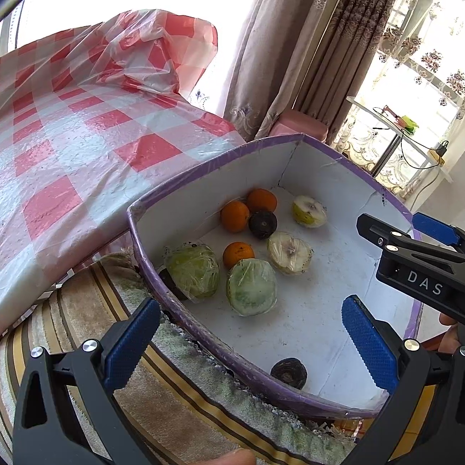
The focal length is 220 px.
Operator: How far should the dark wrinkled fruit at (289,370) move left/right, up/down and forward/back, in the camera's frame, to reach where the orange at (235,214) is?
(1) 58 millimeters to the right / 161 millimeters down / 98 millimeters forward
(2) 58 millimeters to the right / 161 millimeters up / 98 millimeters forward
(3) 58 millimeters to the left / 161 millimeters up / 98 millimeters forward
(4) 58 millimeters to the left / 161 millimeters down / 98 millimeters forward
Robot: (3)
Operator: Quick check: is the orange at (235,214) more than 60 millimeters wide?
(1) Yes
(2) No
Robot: (2)
